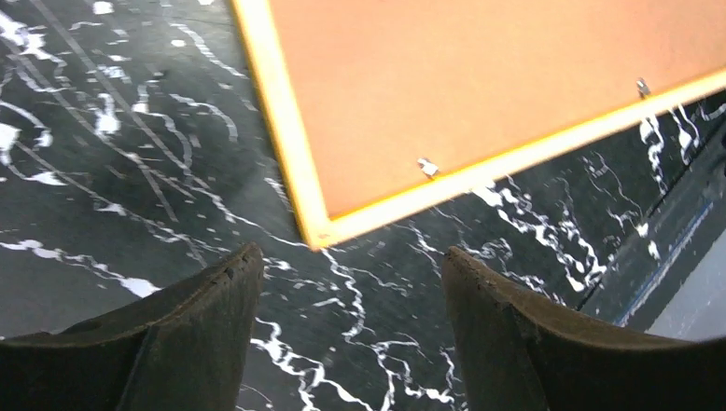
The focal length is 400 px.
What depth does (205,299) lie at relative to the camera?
0.094 metres

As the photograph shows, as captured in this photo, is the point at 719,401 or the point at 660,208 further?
the point at 660,208

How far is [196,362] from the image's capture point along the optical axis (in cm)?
8.9

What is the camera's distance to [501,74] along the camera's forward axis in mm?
281

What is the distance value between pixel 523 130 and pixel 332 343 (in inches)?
8.42

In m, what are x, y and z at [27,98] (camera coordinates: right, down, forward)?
(-0.162, -0.052, 0.190)

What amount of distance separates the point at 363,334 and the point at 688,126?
37.2 centimetres

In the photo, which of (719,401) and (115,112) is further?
(115,112)

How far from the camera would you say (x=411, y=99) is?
0.848 feet

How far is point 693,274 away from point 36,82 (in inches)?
24.84

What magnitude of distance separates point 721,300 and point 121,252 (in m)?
0.674

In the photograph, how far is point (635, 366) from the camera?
0.048 m

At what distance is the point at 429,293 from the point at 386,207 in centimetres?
9.8

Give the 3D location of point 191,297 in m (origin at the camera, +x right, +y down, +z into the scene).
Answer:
(-0.039, 0.021, 0.091)

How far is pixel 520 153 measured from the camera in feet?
0.974

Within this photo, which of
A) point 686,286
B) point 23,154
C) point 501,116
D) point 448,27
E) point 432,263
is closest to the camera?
point 23,154

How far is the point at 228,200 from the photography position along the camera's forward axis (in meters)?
0.241

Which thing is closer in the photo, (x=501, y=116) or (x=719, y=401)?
(x=719, y=401)

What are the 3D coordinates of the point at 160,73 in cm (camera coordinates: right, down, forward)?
(-10.7, -7.0, 20.9)

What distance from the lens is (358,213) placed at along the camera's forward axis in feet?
0.844

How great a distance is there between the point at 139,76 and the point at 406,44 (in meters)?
0.152

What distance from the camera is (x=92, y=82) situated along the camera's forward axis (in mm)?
198

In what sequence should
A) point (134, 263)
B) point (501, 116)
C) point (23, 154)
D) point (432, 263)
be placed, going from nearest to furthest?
point (23, 154), point (134, 263), point (501, 116), point (432, 263)
